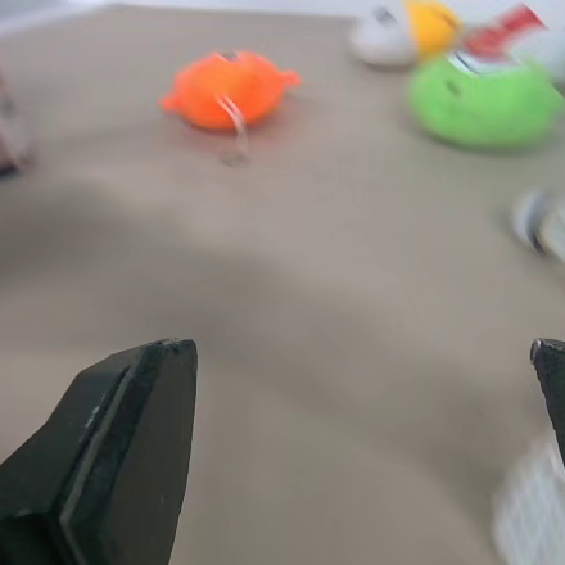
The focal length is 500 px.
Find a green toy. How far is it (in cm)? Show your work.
Pixel: (470, 102)
Opposite edges: (410, 88), (555, 116)
Size in the image = √((555 - 410)² + (116 - 88)²) = 148 px
Real size ≈ 9.2 cm
Depth = focal length · real size / size in the image = 500 · 9.2 / 148 = 31.1 cm
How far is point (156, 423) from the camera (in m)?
0.073
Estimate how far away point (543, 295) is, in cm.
22.7
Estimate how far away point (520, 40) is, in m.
0.381
